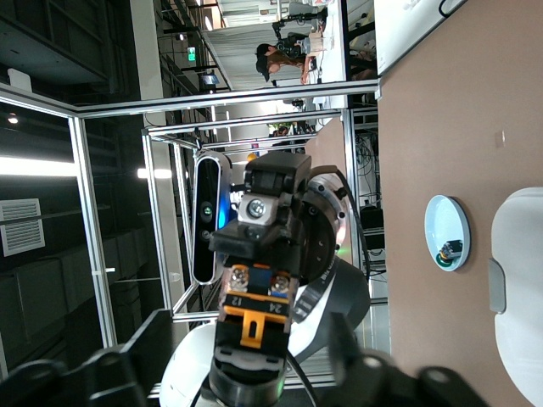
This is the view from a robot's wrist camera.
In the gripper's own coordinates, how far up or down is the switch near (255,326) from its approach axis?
It's 0.023 m down in the gripper's frame.
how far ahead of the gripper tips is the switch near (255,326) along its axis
0.044 m from the fingertips.
